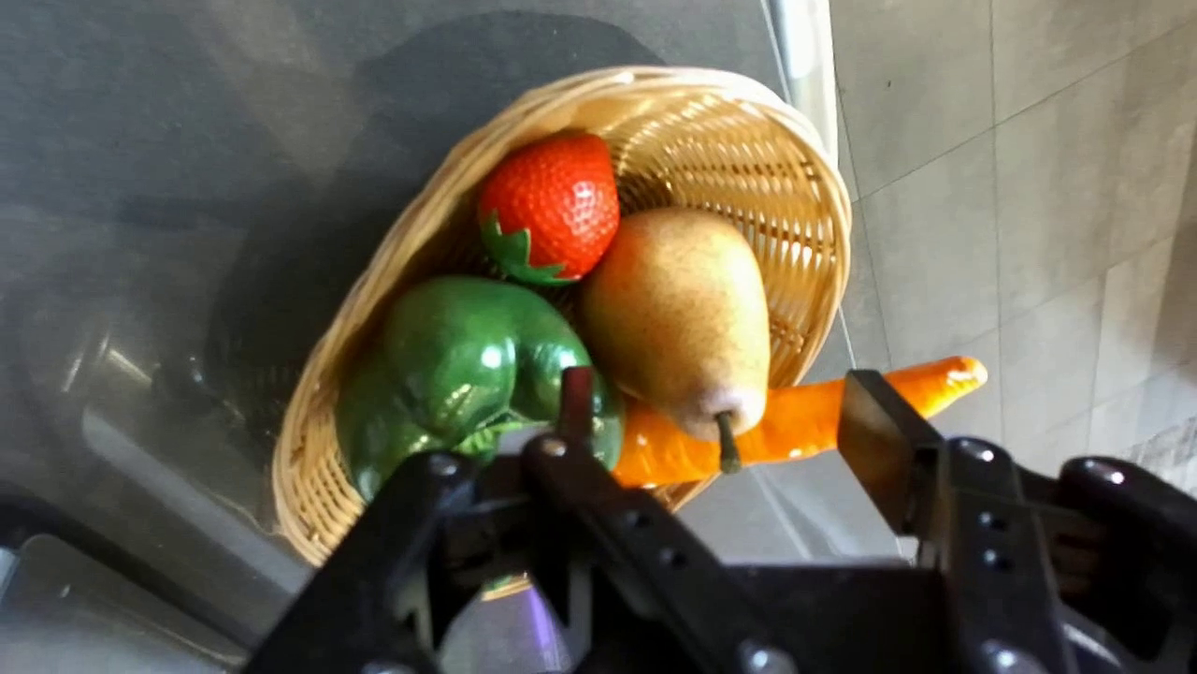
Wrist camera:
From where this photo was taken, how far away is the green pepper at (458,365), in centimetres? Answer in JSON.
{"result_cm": 18}
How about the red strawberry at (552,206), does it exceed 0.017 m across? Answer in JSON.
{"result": true}
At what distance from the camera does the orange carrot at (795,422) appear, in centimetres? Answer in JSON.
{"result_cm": 21}
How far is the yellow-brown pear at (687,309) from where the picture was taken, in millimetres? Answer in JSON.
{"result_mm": 198}
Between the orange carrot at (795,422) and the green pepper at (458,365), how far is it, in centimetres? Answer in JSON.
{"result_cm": 10}
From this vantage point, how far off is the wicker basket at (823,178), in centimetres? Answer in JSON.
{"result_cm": 20}
